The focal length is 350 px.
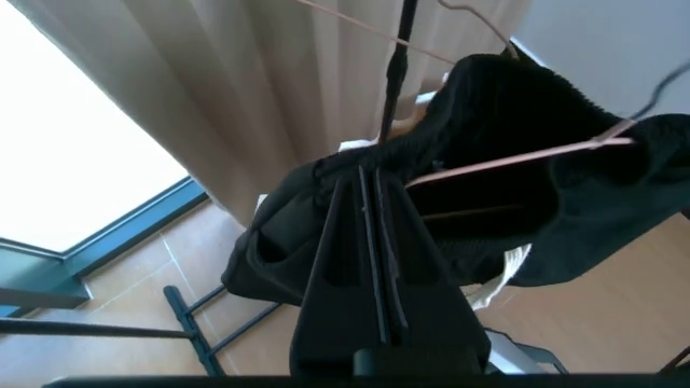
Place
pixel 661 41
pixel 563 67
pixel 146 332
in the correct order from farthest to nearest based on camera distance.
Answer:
1. pixel 563 67
2. pixel 661 41
3. pixel 146 332

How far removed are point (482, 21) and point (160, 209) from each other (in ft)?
4.444

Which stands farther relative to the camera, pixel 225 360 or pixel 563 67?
pixel 563 67

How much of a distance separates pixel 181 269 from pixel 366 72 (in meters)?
0.938

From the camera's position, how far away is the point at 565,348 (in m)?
1.151

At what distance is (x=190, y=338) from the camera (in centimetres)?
114.2

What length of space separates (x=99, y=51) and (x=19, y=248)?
3.014 ft

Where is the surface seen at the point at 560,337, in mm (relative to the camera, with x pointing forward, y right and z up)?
(1161, 729, -479)

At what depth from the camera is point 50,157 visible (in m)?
0.938

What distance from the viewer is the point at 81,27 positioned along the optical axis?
487 mm

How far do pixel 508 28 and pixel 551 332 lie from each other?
1.166 meters

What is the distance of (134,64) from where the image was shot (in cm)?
59.0

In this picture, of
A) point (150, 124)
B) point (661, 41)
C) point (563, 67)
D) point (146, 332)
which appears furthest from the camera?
point (563, 67)

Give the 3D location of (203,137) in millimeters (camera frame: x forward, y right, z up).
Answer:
(844, -334, 138)

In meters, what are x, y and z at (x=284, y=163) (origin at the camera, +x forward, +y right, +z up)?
(1.144, -0.188, 0.102)

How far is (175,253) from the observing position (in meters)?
1.290

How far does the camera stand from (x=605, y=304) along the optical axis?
1.193 m

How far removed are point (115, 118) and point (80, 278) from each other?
666 millimetres

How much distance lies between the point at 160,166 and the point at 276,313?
2.137ft

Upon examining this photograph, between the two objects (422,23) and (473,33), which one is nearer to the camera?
(422,23)

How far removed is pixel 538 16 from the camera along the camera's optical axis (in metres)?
1.389

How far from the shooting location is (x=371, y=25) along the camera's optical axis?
856 mm
